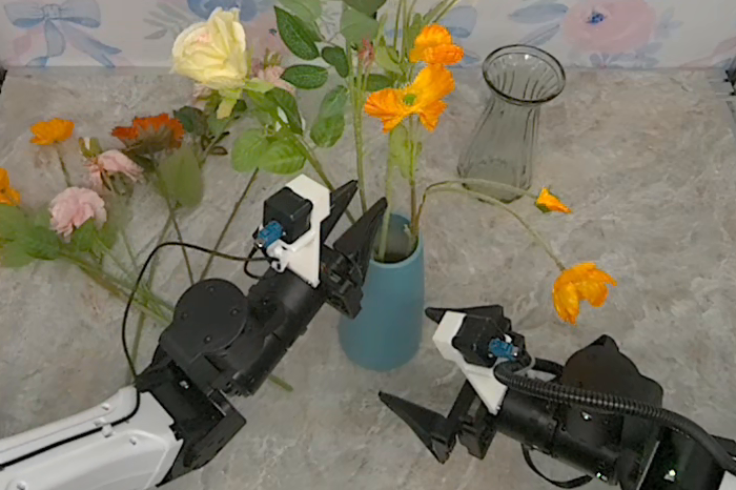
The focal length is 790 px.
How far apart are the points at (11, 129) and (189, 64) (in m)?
0.636
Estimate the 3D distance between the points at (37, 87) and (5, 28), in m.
0.100
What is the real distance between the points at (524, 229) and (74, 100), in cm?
69.1
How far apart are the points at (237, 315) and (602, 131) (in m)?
0.777
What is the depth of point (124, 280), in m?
1.003
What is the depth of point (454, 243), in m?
1.043
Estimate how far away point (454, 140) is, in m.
1.154
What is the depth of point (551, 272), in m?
1.018
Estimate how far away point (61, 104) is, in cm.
119.5
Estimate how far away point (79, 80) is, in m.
1.226
